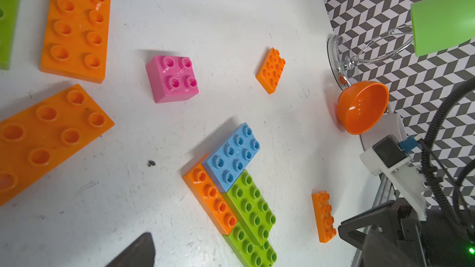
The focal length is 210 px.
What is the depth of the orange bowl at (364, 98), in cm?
45.7
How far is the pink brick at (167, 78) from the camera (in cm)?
17.7
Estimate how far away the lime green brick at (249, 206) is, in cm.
20.7
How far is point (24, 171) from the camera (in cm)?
10.9
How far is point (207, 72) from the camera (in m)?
0.227
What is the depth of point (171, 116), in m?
0.186
